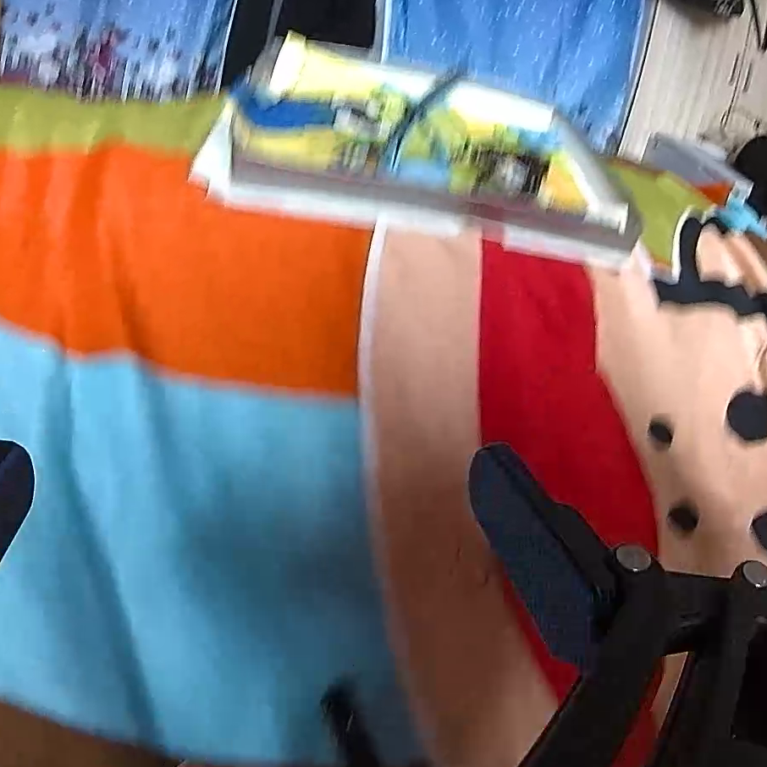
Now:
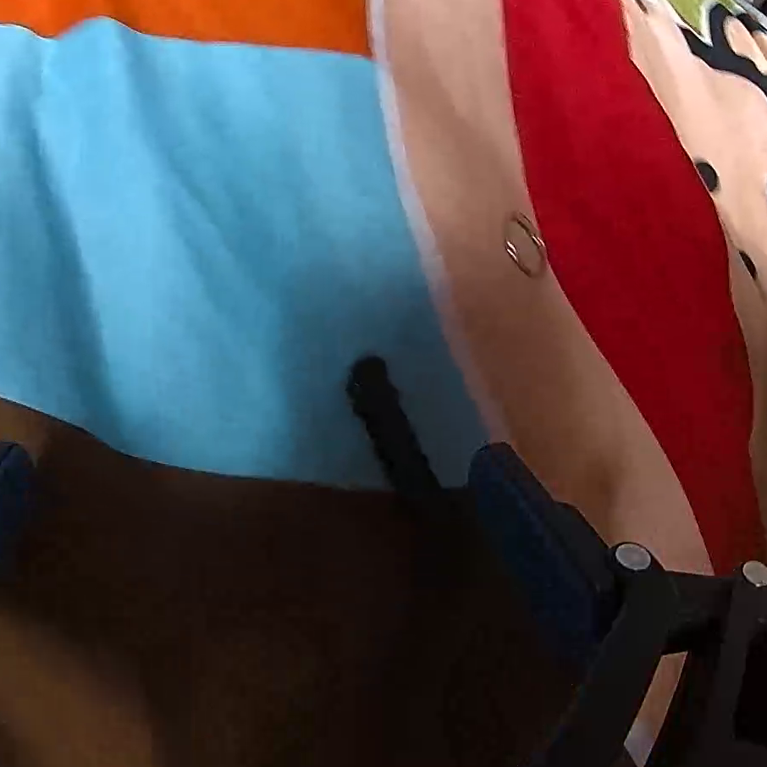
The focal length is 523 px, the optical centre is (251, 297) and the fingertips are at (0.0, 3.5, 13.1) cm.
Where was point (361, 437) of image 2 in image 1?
[327, 735]
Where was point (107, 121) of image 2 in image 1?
[133, 469]
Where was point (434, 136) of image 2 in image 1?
[406, 481]
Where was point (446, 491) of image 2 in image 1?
out of view
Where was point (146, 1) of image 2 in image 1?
[161, 333]
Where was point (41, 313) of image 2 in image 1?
[95, 654]
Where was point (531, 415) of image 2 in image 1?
[459, 712]
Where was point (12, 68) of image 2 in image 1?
[44, 387]
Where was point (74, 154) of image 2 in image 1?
[107, 495]
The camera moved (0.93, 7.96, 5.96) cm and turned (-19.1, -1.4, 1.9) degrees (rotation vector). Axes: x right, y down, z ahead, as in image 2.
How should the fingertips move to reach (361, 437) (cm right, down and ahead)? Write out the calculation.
In image 1: (327, 735)
Lens distortion: too large to triangulate
Estimated depth ≈ 15.0 cm
Right of the camera ≈ 3.3 cm
Down from the camera ≈ 4.2 cm
Offset = (right, down, depth) − fingertips = (3.3, 4.2, 15.0) − (0.0, 3.5, 13.1) = (3.3, 0.7, 1.9) cm
Between the fingers? no
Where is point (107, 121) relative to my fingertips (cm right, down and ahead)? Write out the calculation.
In image 1: (133, 469)
Lens distortion: too large to triangulate
Estimated depth ≈ 21.0 cm
Right of the camera ≈ -6.2 cm
Down from the camera ≈ -7.6 cm
Offset = (right, down, depth) − fingertips = (-6.2, -7.6, 21.0) − (0.0, 3.5, 13.1) = (-6.2, -11.1, 7.9) cm
Between the fingers? no
